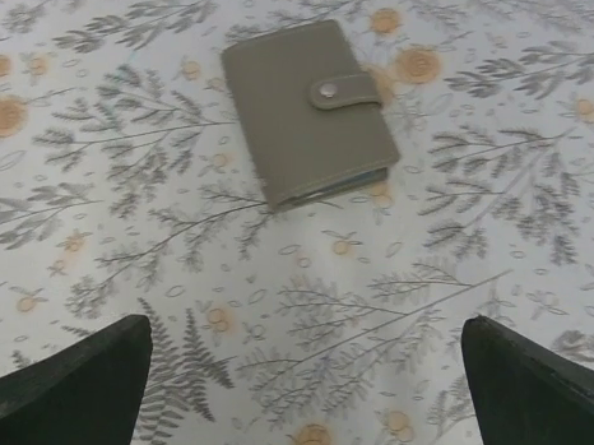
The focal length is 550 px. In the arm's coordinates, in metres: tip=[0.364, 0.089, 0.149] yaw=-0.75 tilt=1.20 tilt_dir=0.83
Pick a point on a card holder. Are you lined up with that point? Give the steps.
Card holder: pixel (309, 110)
Going straight down, the gripper lands at: (318, 388)
Gap right in the picture ≈ -0.003 m
Gap up in the picture ≈ 0.154 m
Picture right, in the arm's axes = (cos(yaw), sin(yaw)) = (cos(-0.75), sin(-0.75)) = (0.732, -0.682)
Picture up, in the arm's axes = (-sin(yaw), cos(yaw)) = (0.682, 0.732)
Move = gap right × picture right + gap up × picture up = -0.003 × (0.732, -0.682) + 0.154 × (0.682, 0.732) = (0.103, 0.115) m
Target = tip + move = (0.364, 0.089) + (0.103, 0.115) = (0.467, 0.204) m
Length of the move = √(0.103² + 0.115²) = 0.154 m
Lined up (within 0.02 m)? 0.154 ≥ 0.02, so no
